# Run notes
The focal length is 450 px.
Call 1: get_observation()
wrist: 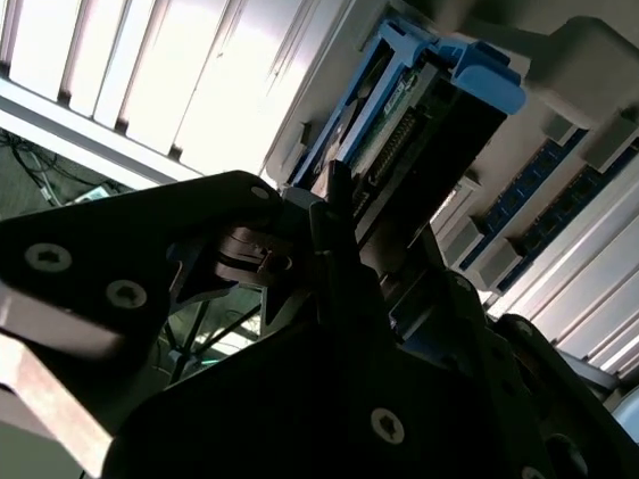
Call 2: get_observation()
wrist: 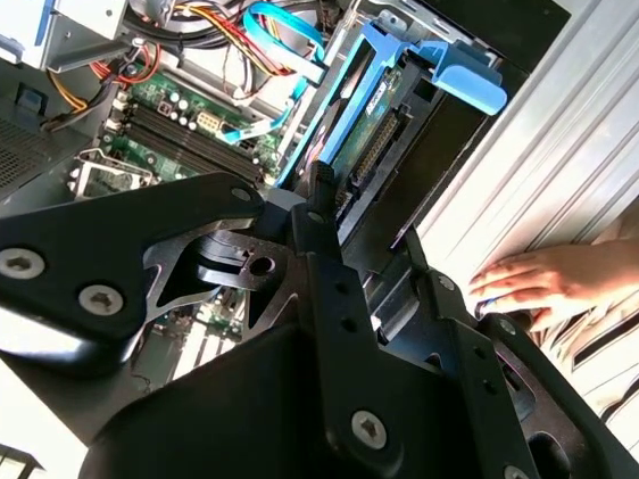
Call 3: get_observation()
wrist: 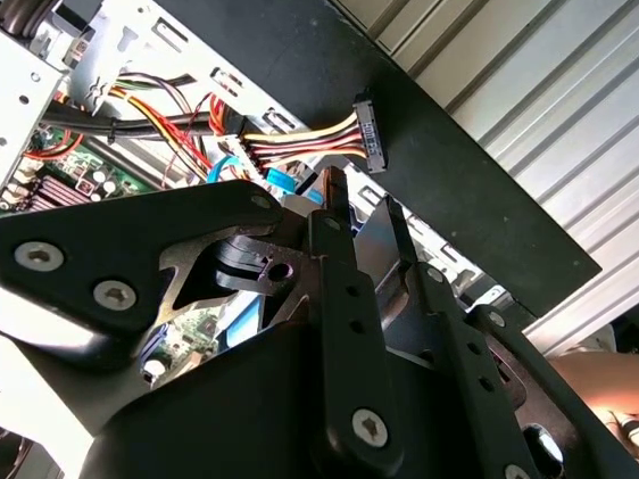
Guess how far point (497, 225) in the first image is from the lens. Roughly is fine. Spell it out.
thirty-one centimetres
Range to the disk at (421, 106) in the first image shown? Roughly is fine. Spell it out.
thirteen centimetres
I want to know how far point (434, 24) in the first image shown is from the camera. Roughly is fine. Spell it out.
twenty-six centimetres
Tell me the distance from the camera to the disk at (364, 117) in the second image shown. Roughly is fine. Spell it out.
sixteen centimetres
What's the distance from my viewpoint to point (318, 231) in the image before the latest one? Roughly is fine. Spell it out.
eleven centimetres
